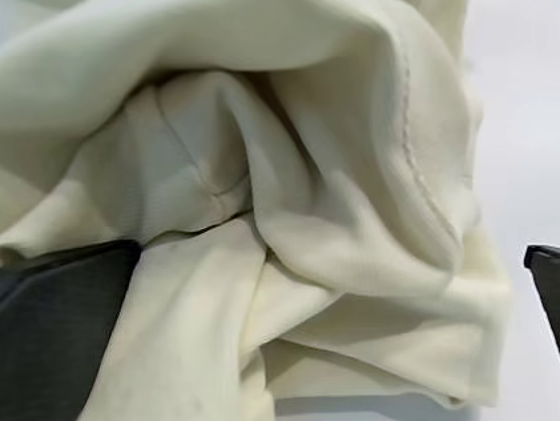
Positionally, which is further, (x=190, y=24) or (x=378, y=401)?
(x=378, y=401)

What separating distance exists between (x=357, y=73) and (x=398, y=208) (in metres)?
0.027

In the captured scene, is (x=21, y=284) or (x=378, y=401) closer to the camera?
(x=21, y=284)

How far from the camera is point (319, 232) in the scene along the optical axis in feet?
0.269

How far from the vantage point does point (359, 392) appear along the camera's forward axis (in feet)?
0.320

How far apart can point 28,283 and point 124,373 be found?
2.3cm

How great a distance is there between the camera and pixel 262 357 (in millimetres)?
99

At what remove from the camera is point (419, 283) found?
0.086 meters

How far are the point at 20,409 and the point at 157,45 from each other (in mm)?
62

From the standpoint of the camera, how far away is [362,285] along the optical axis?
82 mm

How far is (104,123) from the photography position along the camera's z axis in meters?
0.090

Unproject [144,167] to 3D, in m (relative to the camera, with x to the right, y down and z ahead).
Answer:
(-0.028, -0.009, 0.089)

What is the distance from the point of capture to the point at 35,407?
69 millimetres

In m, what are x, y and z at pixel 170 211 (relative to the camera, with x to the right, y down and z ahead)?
(-0.023, 0.000, 0.091)

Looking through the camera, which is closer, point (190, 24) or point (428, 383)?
point (190, 24)

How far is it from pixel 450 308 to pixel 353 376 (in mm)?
30

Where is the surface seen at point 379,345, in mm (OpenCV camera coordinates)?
(25, 34, 96)

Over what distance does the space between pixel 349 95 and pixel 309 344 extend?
59 millimetres

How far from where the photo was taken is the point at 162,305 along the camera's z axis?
85 mm

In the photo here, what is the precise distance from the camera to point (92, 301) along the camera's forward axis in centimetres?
8.3
